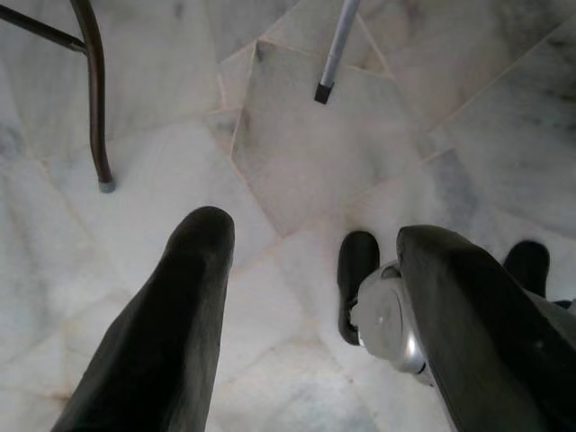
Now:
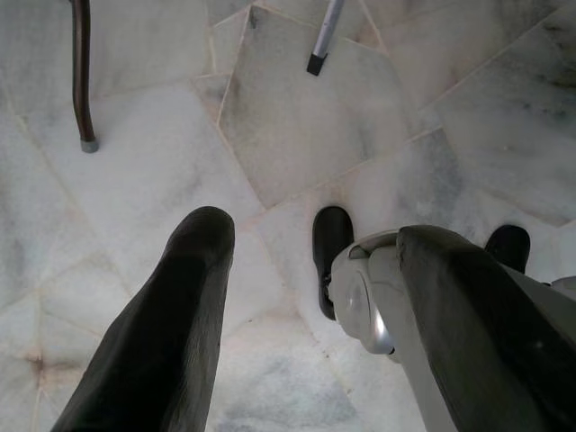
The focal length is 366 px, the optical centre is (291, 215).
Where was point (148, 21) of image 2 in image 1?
[158, 61]
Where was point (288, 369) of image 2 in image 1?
[312, 396]
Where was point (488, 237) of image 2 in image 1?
[506, 253]
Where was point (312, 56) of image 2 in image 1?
[319, 85]
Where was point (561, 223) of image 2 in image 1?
out of view
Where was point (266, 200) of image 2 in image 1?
[282, 229]
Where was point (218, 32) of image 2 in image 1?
[226, 68]
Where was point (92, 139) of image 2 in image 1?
[109, 179]
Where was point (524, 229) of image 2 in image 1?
[543, 245]
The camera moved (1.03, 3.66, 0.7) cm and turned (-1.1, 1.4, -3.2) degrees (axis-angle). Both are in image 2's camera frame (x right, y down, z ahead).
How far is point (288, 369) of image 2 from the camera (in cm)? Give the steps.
Match in image 1: (312, 396)
Lens distortion: small
Corrected for the turn = (312, 396) rotated by (1.1, -1.4, 3.2) degrees = (293, 388)
Disparity in y = 388 − 369 = 19 px
Pixels from centre = 388 − 215 = 173 px
Depth = (focal length × move down − pixels from centre × move ahead) / disparity = (366 × 3.66 − 173 × 0.7) / 19 = (1339.56 − 121.1) / 19 = 1218.46 / 19 = 64.1 cm
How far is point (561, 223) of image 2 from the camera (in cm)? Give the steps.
Match in image 1: out of view, so can't triangulate
Estimated depth ≈ 62.7 cm
